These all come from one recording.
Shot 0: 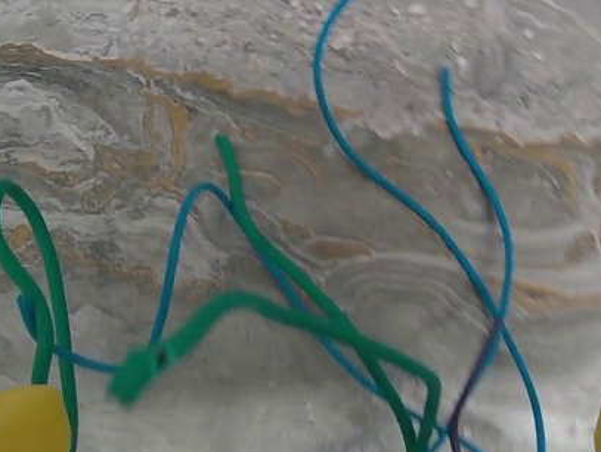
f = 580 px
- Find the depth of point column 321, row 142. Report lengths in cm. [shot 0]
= 15.1
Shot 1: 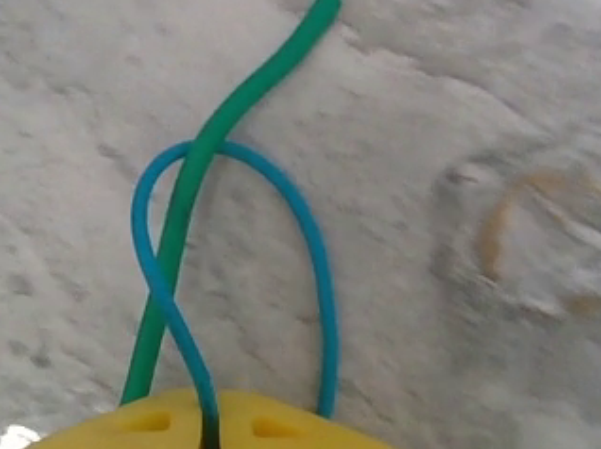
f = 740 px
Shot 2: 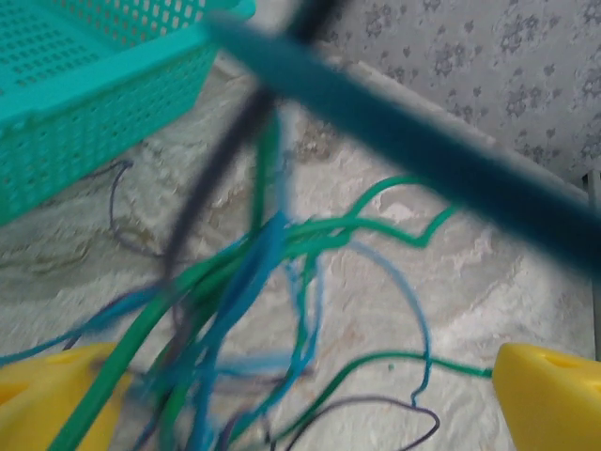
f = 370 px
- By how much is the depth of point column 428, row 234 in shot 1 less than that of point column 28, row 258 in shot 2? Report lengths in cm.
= 12.6
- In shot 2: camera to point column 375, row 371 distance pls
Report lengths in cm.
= 24.2
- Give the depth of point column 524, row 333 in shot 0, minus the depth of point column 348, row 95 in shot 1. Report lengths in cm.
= 5.6
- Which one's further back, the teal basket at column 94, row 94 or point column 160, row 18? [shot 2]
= point column 160, row 18
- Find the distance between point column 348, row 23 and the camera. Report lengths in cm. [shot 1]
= 9.2
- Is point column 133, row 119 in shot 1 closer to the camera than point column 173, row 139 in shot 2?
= yes
